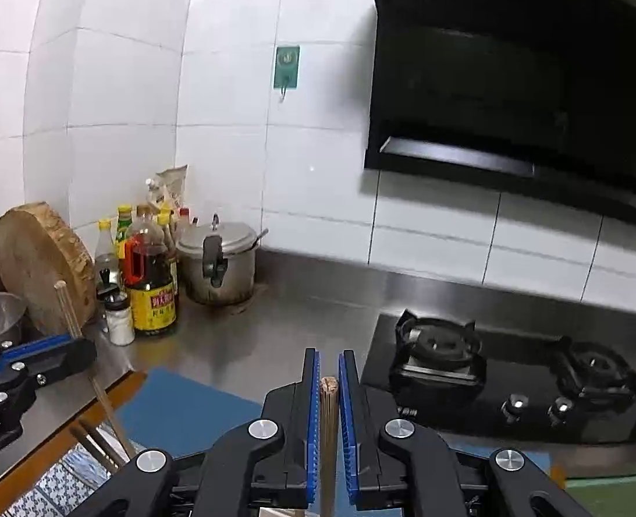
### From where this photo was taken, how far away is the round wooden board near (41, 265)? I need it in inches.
Its depth is about 23.3 inches.

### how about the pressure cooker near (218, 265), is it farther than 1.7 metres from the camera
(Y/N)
N

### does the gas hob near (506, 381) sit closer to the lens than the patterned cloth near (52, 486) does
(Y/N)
N

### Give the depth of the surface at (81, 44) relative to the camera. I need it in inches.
I'd say 23.4 inches.

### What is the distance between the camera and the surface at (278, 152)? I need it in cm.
It's roughly 98.5 centimetres from the lens.

